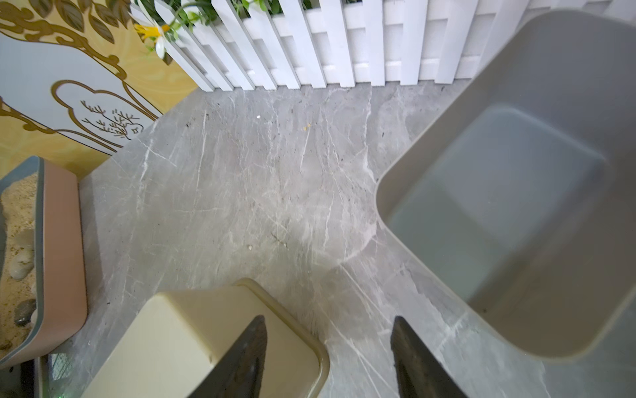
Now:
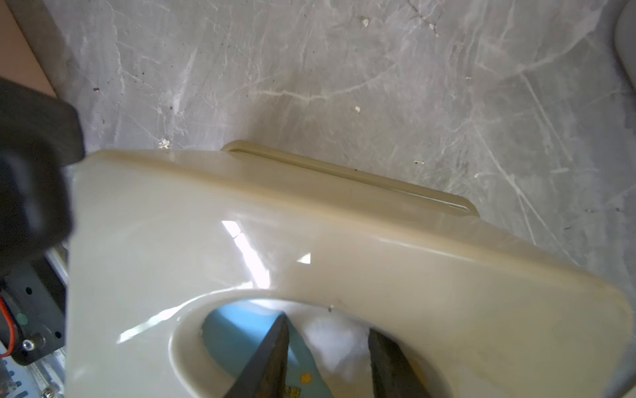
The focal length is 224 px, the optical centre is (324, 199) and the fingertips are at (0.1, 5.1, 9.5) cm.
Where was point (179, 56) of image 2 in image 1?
[154, 278]
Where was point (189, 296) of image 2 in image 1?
out of view
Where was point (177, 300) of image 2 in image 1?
out of view
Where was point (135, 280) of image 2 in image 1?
out of view
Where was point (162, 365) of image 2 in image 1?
out of view
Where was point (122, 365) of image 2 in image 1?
out of view
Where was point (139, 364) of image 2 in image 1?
out of view
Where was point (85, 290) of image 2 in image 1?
out of view
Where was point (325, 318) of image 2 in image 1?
out of view
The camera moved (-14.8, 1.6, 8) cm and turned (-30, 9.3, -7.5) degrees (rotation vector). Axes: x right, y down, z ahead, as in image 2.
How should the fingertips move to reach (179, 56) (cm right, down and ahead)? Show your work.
In image 1: (154, 278)
Lens distortion: small
With the camera's turn undone = (154, 278) rotated by (30, -9.3, 7.5) degrees = (90, 131)
Parallax in x = 90 - 179 = -89 px
Pixels from centre = 90 - 324 = -234 px
Depth = (focal length × move right - pixels from centre × move ahead) / parallax = (224 × (-14.8) - (-234) × 8) / (-89) = (-3315.2 - (-1872)) / (-89) = -1443.2 / (-89) = 16.2 cm
Right of the camera ≈ -10.5 cm
Down from the camera ≈ -9.7 cm
From the fingertips = (right, down, depth) - fingertips = (-10.5, -9.7, 16.2) - (0.1, 5.1, 9.5) = (-10.6, -14.8, 6.7) cm
If I closed now, would that point be between the fingertips? no
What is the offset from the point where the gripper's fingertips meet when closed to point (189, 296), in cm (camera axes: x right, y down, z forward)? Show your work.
In image 1: out of view, so can't triangulate
Depth ≈ 7.5 cm
Right of the camera ≈ -4.6 cm
Down from the camera ≈ 3.1 cm
From the fingertips = (right, down, depth) - fingertips = (-4.6, 3.1, 7.5) - (0.1, 5.1, 9.5) = (-4.7, -2.0, -2.0) cm
If I closed now, would that point be between the fingertips? no
